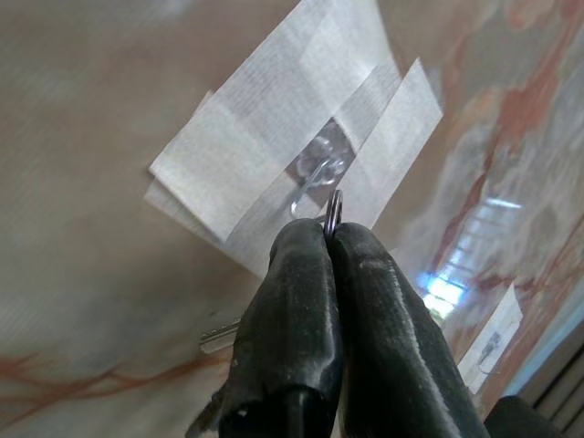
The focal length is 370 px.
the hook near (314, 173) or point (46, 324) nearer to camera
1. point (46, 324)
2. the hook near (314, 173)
1
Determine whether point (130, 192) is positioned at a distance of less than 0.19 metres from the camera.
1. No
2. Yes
2
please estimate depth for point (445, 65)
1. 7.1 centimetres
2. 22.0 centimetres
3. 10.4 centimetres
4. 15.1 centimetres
4
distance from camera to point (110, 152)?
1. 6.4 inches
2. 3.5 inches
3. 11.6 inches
2
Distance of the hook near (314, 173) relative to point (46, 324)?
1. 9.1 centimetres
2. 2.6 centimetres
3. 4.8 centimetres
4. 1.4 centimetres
1
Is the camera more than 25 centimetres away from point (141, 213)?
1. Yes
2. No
2
